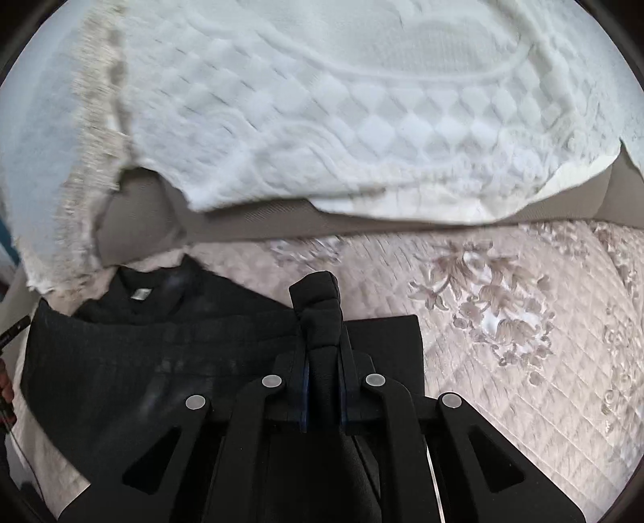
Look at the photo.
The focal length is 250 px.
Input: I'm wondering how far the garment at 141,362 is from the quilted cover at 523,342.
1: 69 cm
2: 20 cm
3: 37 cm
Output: 3
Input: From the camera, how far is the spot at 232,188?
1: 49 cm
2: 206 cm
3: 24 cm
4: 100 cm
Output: 3
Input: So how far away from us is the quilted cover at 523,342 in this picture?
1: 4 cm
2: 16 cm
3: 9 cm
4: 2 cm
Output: 2
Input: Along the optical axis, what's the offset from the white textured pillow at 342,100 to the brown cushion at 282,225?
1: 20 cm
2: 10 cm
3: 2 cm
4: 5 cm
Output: 2
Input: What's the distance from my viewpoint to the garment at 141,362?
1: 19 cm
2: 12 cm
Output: 1
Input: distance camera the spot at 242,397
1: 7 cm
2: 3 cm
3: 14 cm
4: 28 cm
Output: 1
